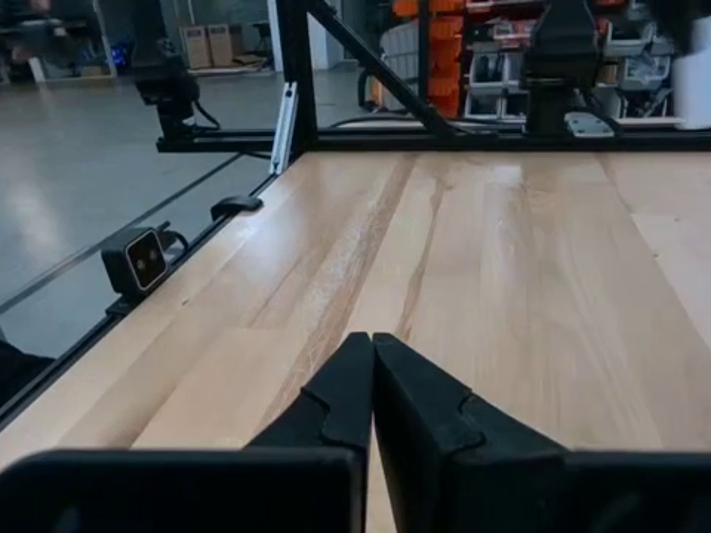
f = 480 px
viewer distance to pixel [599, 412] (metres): 0.28
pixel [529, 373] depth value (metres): 0.31
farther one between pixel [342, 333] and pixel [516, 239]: pixel [516, 239]
